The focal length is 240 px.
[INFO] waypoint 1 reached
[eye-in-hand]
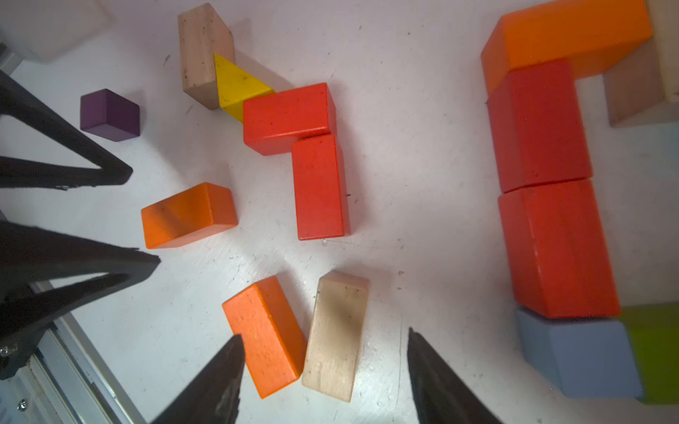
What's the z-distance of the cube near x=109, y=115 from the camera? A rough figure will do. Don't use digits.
Twenty centimetres.

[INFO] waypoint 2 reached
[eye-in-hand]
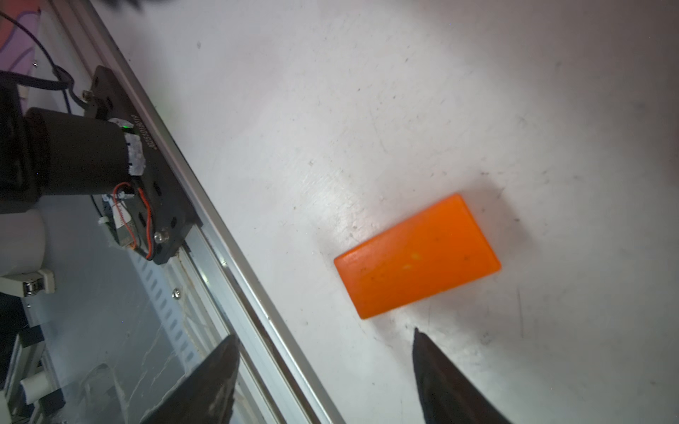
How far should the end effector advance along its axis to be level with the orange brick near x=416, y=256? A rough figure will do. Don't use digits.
Two centimetres.

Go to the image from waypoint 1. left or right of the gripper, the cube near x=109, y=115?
Left.

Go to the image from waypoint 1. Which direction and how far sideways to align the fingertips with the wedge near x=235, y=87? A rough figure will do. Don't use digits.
Left by seven centimetres.

